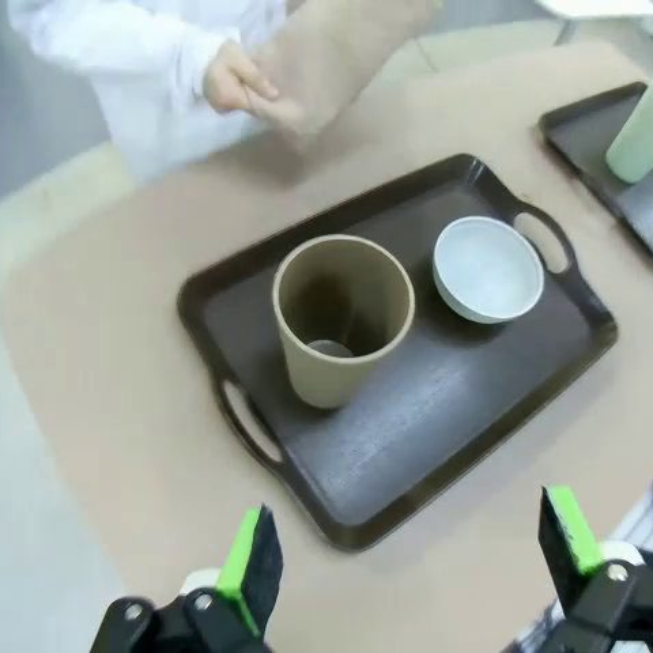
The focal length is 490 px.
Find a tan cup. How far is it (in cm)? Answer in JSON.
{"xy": [344, 298], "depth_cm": 38.5}
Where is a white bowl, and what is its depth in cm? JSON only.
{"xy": [489, 279], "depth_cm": 51.6}
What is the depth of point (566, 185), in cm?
62.4
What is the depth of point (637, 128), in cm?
57.3
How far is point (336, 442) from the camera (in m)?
0.426
